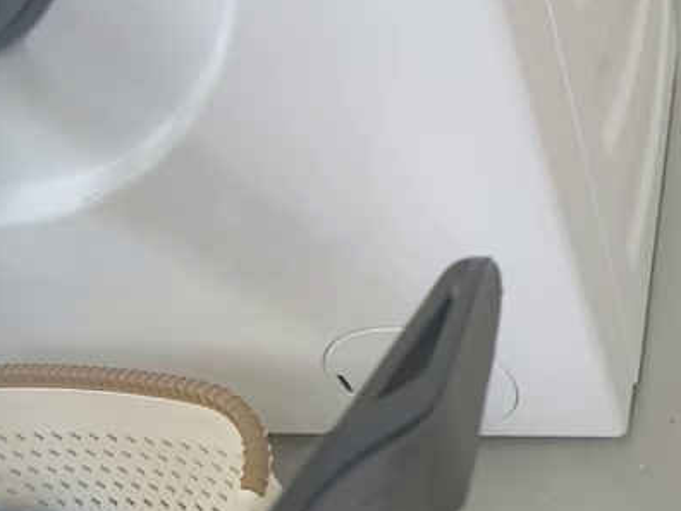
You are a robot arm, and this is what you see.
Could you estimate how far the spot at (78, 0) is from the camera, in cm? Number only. 37.1
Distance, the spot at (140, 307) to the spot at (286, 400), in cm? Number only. 9.7
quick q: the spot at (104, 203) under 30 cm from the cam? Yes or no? No.
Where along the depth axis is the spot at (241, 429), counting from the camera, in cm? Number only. 43.0
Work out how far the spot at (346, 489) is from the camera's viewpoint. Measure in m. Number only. 0.073
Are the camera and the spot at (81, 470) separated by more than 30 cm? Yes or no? Yes.
